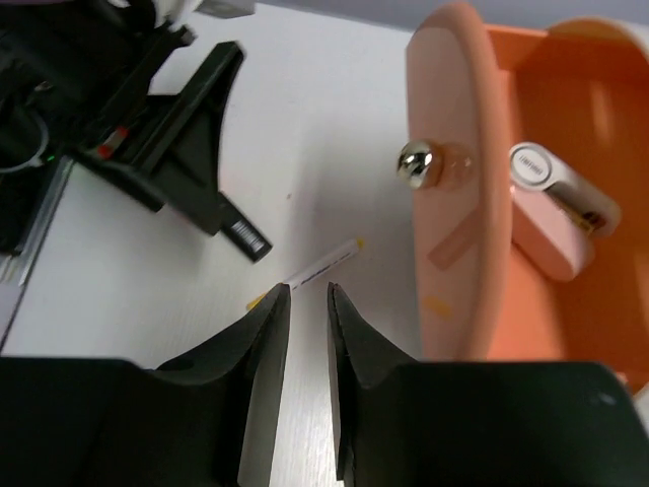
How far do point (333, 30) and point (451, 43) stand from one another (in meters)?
0.350

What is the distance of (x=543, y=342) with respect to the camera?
18.7 cm

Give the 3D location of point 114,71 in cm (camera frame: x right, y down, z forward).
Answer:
(-11.9, -10.0, 22.1)

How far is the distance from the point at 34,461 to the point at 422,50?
241 mm

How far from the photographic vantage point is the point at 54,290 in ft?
1.111

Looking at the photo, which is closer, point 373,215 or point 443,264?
point 443,264

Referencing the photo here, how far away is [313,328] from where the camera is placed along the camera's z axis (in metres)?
0.357

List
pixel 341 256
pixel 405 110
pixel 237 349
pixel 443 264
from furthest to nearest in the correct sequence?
pixel 405 110, pixel 341 256, pixel 443 264, pixel 237 349

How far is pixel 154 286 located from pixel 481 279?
29.7 centimetres

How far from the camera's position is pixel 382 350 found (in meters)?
0.086

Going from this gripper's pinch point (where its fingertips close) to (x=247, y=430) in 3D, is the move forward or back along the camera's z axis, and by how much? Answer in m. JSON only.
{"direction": "back", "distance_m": 0.082}

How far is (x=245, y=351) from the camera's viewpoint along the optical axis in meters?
0.084

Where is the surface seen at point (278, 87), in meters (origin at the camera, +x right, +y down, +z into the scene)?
(-0.052, -0.180, 0.440)

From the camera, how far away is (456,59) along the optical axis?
17.1cm

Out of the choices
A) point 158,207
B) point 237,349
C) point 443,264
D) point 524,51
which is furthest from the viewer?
point 158,207

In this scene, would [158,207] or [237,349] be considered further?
[158,207]

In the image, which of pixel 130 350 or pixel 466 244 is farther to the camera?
pixel 130 350

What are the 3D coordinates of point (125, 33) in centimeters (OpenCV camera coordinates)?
(-11.3, -12.1, 22.1)

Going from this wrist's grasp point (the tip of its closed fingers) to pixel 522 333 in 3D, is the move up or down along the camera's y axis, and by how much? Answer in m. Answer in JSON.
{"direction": "down", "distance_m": 0.024}

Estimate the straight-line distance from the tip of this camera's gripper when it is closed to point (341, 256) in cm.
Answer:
23.2

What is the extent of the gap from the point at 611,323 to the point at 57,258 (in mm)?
405

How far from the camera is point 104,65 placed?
0.713 ft

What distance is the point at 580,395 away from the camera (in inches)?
1.28

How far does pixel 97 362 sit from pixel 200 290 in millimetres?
335

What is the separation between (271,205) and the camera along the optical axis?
391 millimetres

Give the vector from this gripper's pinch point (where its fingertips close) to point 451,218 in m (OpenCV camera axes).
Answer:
(0.059, -0.029, 0.016)

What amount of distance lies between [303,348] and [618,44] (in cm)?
29.5
